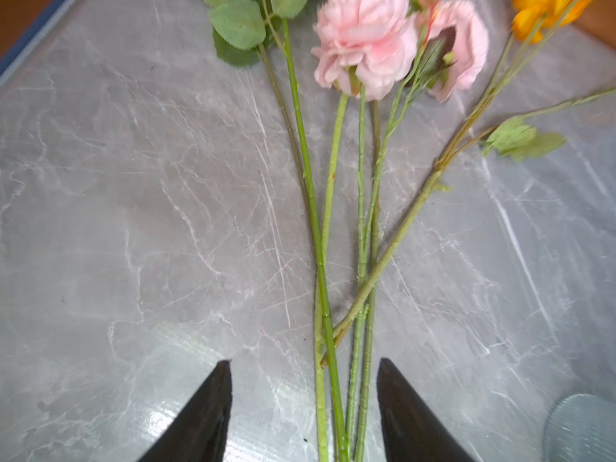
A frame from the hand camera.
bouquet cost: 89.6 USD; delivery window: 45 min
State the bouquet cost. The bouquet cost is 89.6 USD.
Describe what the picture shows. Several long-stemmed flowers, with pink and orange-yellow blooms, lie on a grey marbled surface in front of two dark gripper fingers.
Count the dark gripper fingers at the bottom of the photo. Two.
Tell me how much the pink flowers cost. Can't tell from the photo.
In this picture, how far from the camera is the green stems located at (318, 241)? About 20.7 cm.
